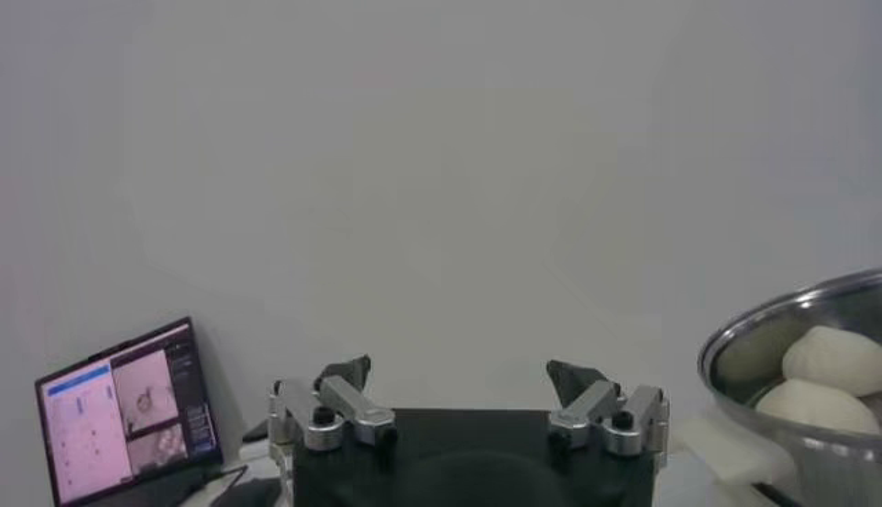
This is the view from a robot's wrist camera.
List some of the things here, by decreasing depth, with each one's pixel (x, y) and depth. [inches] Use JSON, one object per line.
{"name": "black laptop", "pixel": [130, 423], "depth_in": 30.6}
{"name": "metal pot", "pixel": [742, 360], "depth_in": 17.3}
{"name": "white bun", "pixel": [850, 363], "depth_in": 15.4}
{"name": "white bun", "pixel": [798, 401], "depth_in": 13.5}

